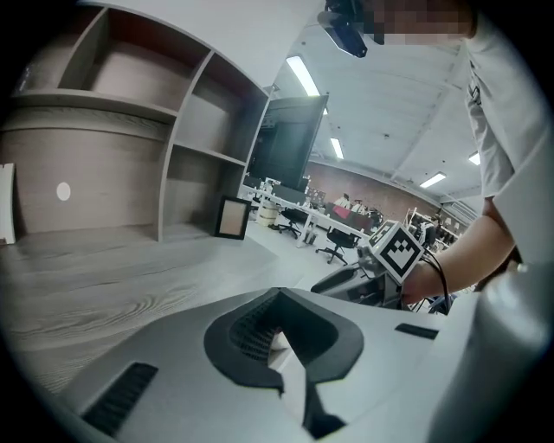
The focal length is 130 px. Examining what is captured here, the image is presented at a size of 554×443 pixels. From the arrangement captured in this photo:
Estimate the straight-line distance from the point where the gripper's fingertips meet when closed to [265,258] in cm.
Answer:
33.4

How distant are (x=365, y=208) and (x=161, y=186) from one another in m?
2.474

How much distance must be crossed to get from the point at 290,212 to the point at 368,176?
129.71 inches

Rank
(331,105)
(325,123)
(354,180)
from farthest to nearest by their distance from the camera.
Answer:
(354,180), (325,123), (331,105)

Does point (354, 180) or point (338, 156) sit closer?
point (338, 156)

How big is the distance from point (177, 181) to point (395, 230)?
592 mm

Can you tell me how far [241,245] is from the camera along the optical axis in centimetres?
46.0

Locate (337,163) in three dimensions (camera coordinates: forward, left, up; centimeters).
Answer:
(429.3, -224.4, 217.8)

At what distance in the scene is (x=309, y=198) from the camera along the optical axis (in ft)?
8.224

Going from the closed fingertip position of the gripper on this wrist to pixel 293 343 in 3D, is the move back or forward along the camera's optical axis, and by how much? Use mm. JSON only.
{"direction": "back", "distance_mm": 35}

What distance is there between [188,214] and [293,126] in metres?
0.892

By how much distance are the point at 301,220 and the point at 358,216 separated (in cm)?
125.5

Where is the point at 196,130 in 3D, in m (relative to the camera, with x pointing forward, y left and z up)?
(0.357, 0.275, 0.321)

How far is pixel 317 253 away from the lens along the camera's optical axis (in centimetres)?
262.5

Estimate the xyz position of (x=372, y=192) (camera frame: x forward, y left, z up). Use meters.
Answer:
(3.841, -3.331, 1.027)

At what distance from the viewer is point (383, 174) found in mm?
3618

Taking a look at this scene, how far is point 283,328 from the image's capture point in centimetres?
8.9

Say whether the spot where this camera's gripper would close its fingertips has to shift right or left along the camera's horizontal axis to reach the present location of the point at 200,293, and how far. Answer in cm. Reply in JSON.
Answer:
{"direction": "left", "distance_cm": 15.7}

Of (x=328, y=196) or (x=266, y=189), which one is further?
(x=328, y=196)

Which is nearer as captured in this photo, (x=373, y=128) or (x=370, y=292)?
(x=370, y=292)

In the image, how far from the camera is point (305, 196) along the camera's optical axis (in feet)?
8.083

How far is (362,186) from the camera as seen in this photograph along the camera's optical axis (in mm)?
3990

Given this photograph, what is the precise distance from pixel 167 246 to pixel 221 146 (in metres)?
0.413

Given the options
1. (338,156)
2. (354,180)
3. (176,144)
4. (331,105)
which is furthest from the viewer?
(354,180)

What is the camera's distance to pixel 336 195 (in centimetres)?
445.1

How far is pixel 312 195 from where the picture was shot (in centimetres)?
253.8

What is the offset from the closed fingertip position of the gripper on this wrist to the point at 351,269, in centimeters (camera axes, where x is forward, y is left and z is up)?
(12.0, -14.1, -4.1)
